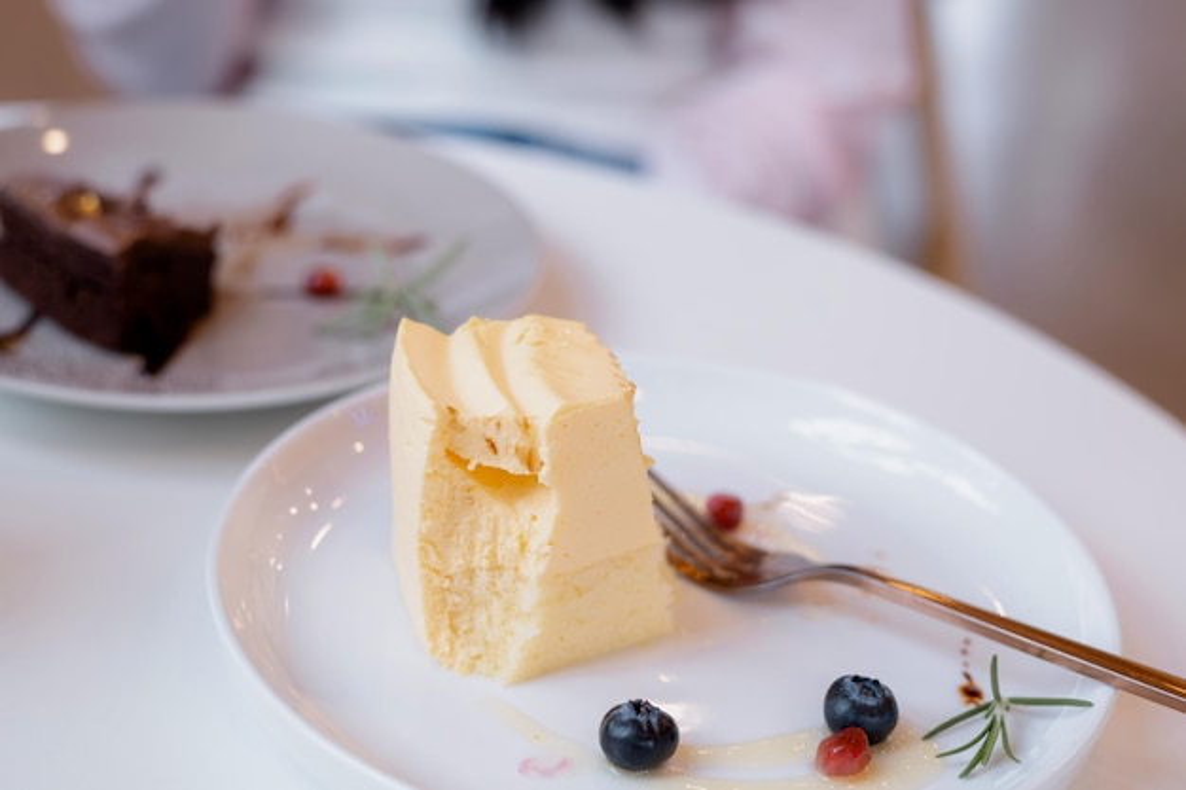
* **estimated 3D distance, the rosemary sprig at 995,722 to the blueberry at 637,736:** 2.8 in
* **measured distance the fork tines at 700,538 to the slice of cheesecake at 520,497:** 2.1 in
* **the slice of cheesecake at 520,497 width estimate:** 2.1 in
* **depth to the blueberry at 637,736:** 15.8 in
* **sensor-to-fork tines distance:** 18.6 in
